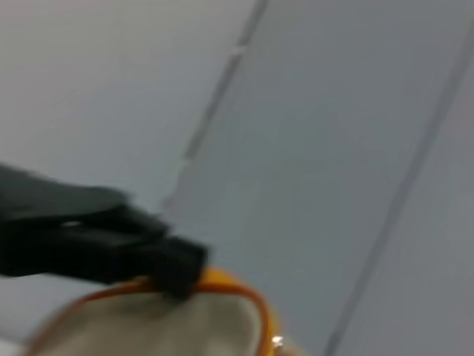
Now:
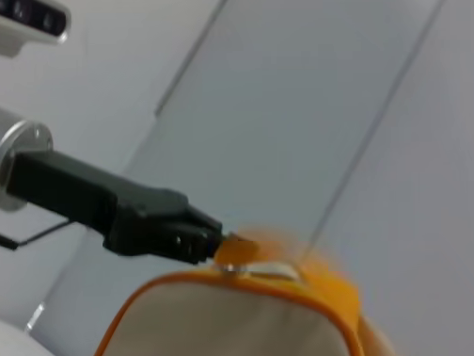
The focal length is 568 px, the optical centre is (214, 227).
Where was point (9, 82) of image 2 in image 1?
[36, 103]
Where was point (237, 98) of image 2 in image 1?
[280, 100]
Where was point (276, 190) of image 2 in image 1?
[324, 199]
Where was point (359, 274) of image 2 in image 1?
[425, 294]
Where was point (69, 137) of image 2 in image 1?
[104, 157]
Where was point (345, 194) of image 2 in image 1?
[405, 198]
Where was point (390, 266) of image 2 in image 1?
[463, 283]
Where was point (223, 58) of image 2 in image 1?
[265, 59]
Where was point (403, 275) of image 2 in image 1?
out of view
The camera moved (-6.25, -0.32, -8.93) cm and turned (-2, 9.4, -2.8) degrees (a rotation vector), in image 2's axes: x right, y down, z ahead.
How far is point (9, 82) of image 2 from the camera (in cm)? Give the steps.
Match in image 1: (36, 103)
Lens distortion: small
Corrected for the turn = (36, 103) rotated by (2, -9.4, 2.8) degrees = (-68, 61)
Disparity in x = -68 − 9 = -77 px
Pixels from centre = -68 − 214 = -282 px
Depth = (focal length × move right − pixels from centre × move ahead) ÷ disparity = (568 × (-6.25) − (-282) × (-8.93)) ÷ (-77) = (-3550 − 2518.26) ÷ (-77) = -6068.26 ÷ (-77) = 78.8 cm
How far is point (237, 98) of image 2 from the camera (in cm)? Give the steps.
Match in image 1: (280, 100)
Lens distortion: small
Corrected for the turn = (280, 100) rotated by (2, -9.4, 2.8) degrees = (193, 81)
Disparity in x = 193 − 237 = -44 px
Pixels from centre = 193 − 214 = -21 px
Depth = (focal length × move right − pixels from centre × move ahead) ÷ disparity = (568 × (-6.25) − (-21) × (-8.93)) ÷ (-44) = (-3550 − 187.53) ÷ (-44) = -3737.53 ÷ (-44) = 84.9 cm
